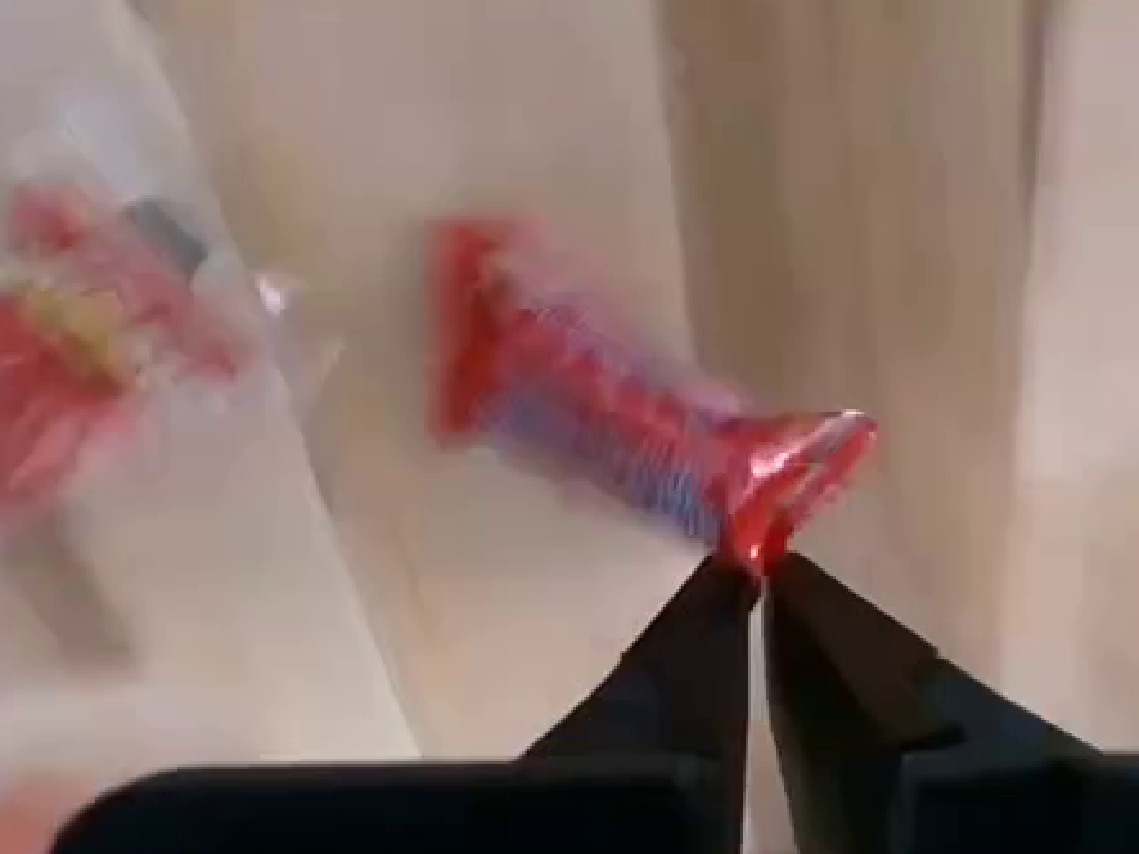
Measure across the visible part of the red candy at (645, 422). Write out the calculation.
Real span ≈ 5.5 cm
Opposite edges: (438, 308), (810, 513)
Span in the image = sqrt((810 - 438)^2 + (513 - 308)^2) = 425 px
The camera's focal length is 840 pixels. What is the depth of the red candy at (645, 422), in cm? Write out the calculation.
Depth = focal length * real span / span in the image = 840 * 5.5 / 425 = 10.9 cm
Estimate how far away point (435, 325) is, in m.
0.109
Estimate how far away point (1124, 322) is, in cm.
11.3
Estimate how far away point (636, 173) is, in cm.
10.1
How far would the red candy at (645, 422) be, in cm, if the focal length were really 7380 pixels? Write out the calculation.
Depth = focal length * real span / span in the image = 7380 * 5.5 / 425 = 95.5 cm
